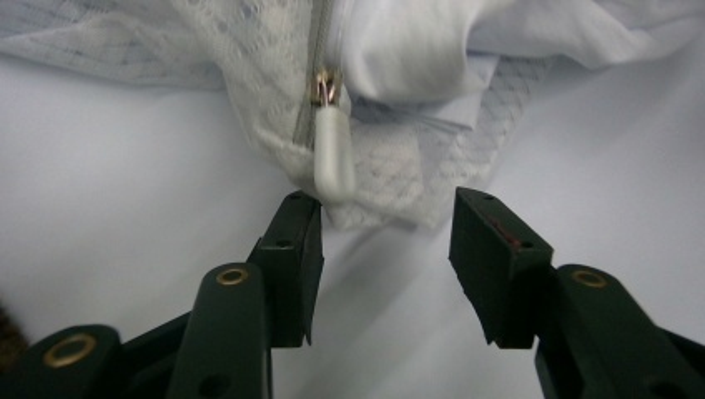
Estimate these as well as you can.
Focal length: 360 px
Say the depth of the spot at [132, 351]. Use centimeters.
5.7 centimeters

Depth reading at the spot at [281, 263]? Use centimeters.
6.9 centimeters

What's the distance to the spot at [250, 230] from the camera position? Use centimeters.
12.8 centimeters

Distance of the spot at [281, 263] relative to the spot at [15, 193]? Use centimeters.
11.9 centimeters

